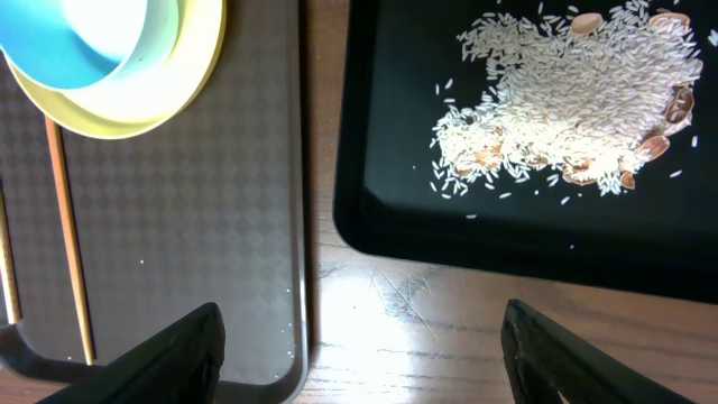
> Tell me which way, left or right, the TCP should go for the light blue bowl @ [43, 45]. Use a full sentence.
The side of the gripper that the light blue bowl is on is the left.
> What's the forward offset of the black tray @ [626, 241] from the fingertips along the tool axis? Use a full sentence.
The forward distance from the fingertips along the gripper's axis to the black tray @ [626, 241] is 12.3 centimetres.
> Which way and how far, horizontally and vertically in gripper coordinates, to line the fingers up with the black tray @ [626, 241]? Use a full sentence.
The in-plane displacement from the gripper axis to the black tray @ [626, 241] amounts to 16.7 centimetres to the right and 4.5 centimetres down.
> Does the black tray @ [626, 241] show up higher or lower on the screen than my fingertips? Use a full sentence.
In the picture, the black tray @ [626, 241] appears higher than the fingertips.
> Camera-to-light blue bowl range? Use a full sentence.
The camera depth at the light blue bowl is 25.3 centimetres.
